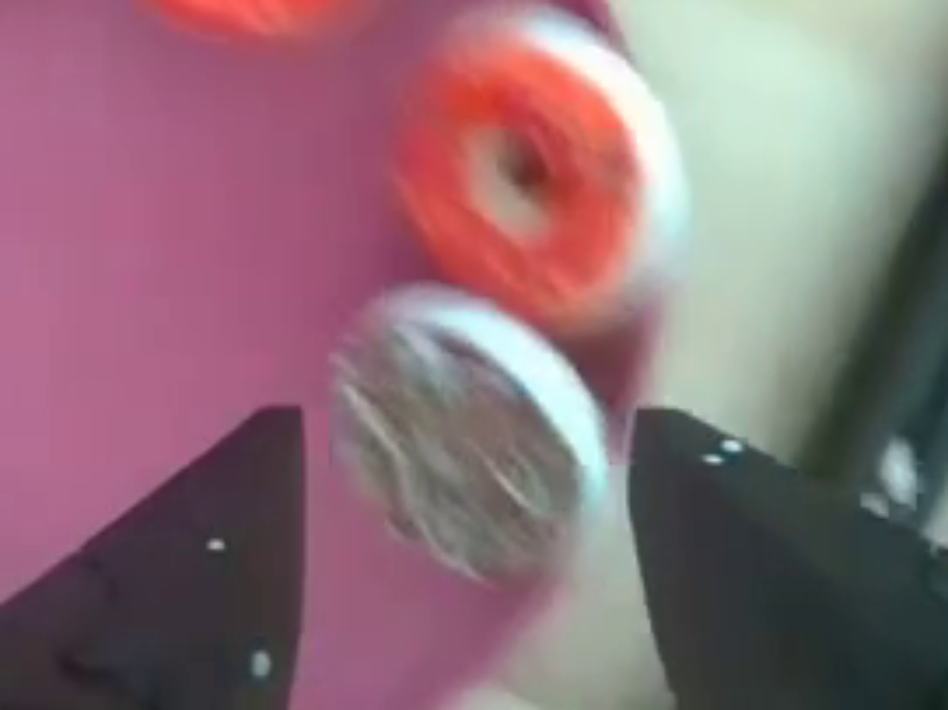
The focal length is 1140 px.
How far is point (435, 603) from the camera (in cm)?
19.8
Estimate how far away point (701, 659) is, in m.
0.090
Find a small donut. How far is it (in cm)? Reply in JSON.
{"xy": [467, 417], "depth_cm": 17.6}
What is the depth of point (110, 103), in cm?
19.7
